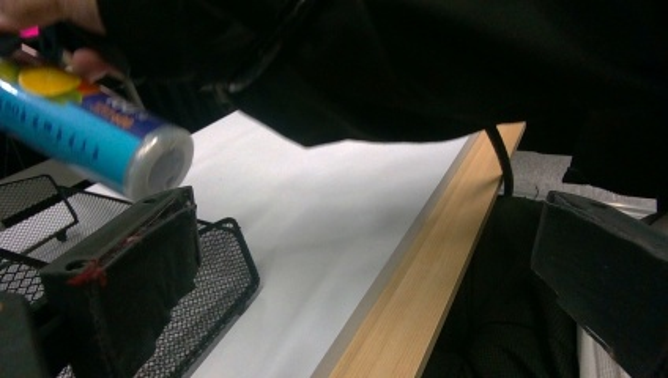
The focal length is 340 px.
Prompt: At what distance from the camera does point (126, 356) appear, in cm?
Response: 6.2 cm

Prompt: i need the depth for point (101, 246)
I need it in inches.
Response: 2.4 in

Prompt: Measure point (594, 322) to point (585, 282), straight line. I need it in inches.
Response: 0.3 in

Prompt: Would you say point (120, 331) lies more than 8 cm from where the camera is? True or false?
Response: false

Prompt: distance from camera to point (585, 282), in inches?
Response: 2.9 in

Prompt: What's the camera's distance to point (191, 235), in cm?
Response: 8.3 cm

